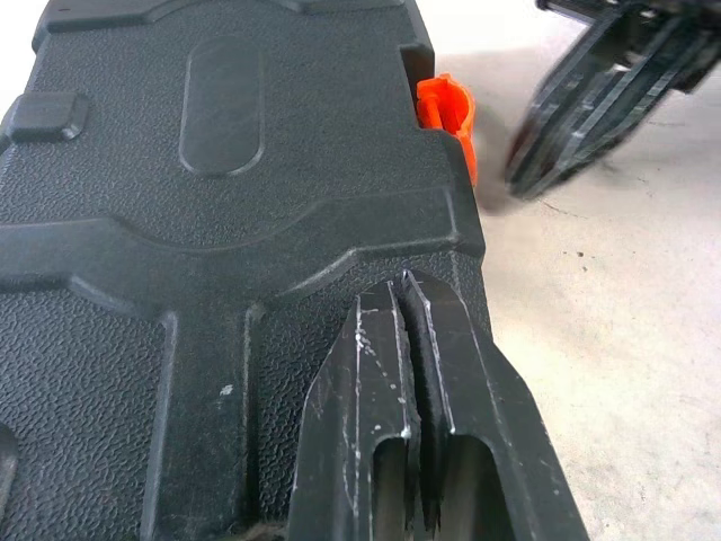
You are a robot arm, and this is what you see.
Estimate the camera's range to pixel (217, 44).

5.7 in

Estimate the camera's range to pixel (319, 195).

4.5 in

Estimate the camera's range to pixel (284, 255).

4.0 in

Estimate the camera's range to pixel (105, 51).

5.7 in

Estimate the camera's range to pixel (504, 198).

6.8 in

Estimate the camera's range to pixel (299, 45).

5.7 in

